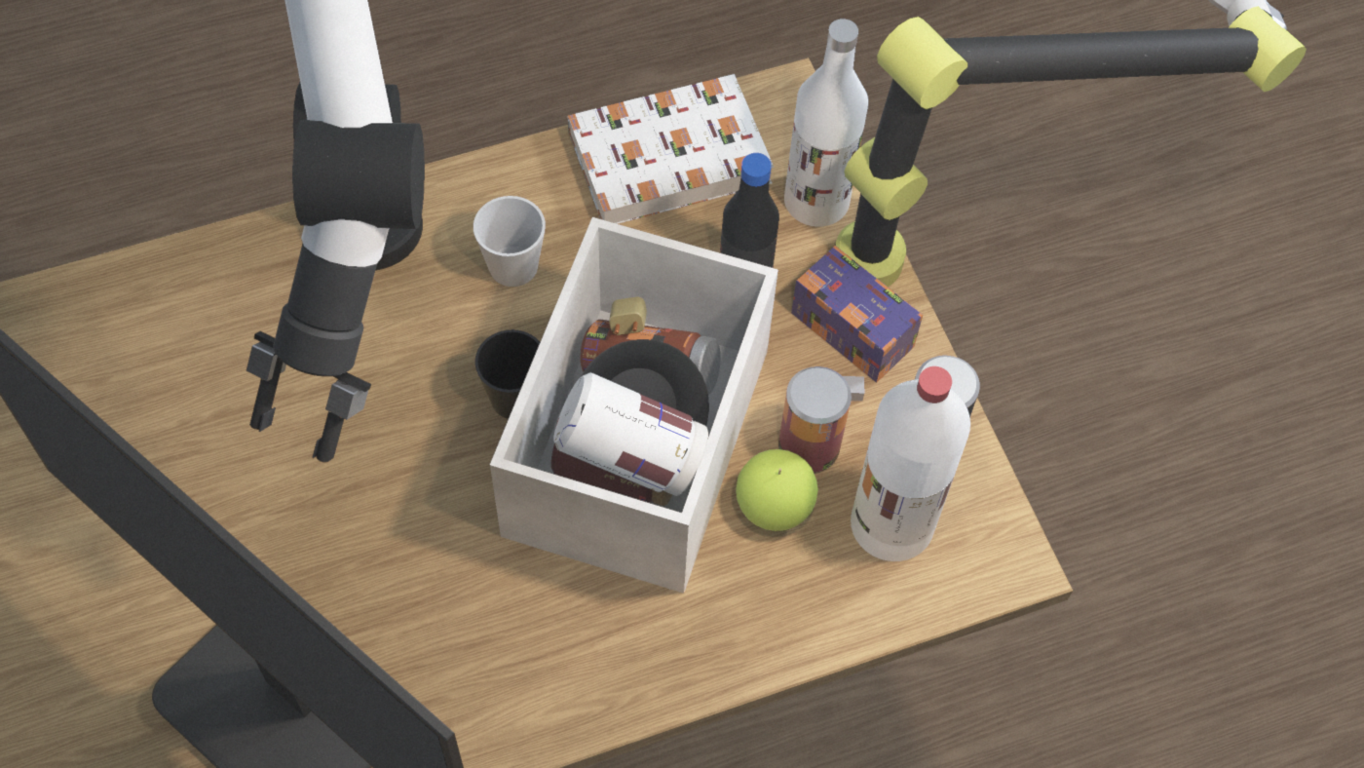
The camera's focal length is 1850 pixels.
### Which is farther away in this picture, the bottle @ column 909, row 466 or the cup @ column 505, row 366?
The cup

### Camera-wise, the spot at pixel column 1248, row 517 or the spot at pixel column 717, row 453, which is closer?
The spot at pixel column 717, row 453

### Could you check which is nearer to the camera, the spot at pixel column 825, row 174 or the spot at pixel column 7, row 77?
The spot at pixel column 825, row 174

### Now find how far the cup @ column 505, row 366 is from the jar @ column 630, row 435.
0.28 metres

### If I drew a straight line from the bottle @ column 909, row 466 to the spot at pixel column 1248, row 517, how long would it be?
1.29 metres

### How far apart are the spot at pixel column 7, row 77 and the spot at pixel column 181, row 306 in real space, point to point?
1.35 metres

### How far away does the jar @ column 630, row 435 sit from the point where this was shot?
1.75 metres

